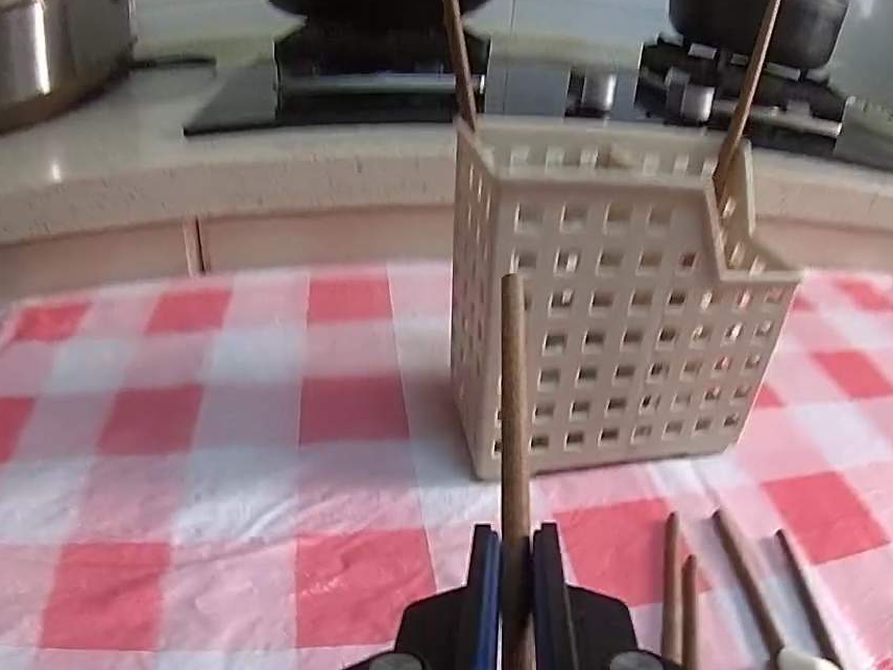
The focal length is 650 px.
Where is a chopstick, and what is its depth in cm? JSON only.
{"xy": [516, 434], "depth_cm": 14.8}
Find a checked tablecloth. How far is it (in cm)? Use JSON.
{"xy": [125, 601], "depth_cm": 21.6}
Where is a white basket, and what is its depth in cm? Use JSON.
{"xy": [616, 340], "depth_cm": 26.2}
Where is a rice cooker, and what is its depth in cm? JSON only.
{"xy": [21, 48], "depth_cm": 43.3}
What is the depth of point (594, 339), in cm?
26.4
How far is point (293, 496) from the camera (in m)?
0.28
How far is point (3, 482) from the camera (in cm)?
25.0
